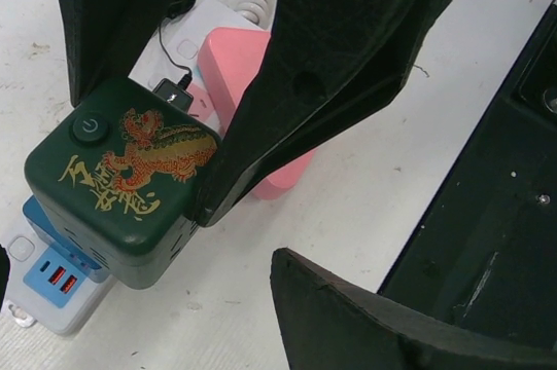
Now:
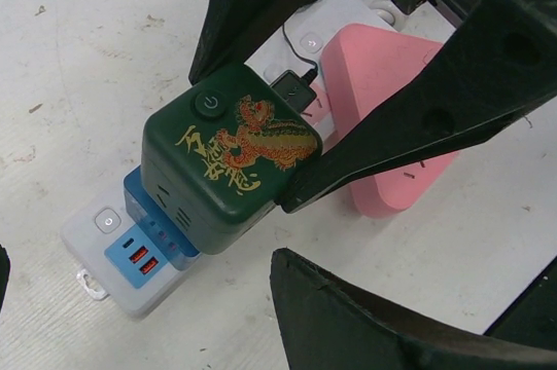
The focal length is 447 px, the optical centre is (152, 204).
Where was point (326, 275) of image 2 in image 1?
on the gripper
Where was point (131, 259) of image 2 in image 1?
[50, 281]
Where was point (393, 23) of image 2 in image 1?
[258, 21]
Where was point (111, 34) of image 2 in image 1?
out of view
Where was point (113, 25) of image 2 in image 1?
[0, 57]
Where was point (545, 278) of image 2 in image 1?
[422, 227]
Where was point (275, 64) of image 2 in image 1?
[157, 73]
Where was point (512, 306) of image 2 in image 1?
[400, 257]
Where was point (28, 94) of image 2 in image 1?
out of view
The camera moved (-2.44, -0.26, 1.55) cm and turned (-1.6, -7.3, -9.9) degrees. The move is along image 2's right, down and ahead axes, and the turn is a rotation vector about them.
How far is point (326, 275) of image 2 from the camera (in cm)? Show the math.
Same point in image 1: it moves with the camera, so can't triangulate
Depth by eye ≈ 11.5 cm
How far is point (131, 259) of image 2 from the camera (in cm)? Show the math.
Same point in image 1: (50, 281)
Lens distortion: small
Corrected for the turn = (50, 281) rotated by (1.6, 7.3, 9.9) degrees = (98, 253)
Parallax in x = 98 − 131 = -33 px
Pixels from centre = 98 − 152 = -54 px
Depth = (focal length × move right − pixels from centre × move ahead) ÷ parallax = (447 × (-2.44) − (-54) × 1.55) ÷ (-33) = (-1090.68 − (-83.7)) ÷ (-33) = -1006.98 ÷ (-33) = 30.5 cm
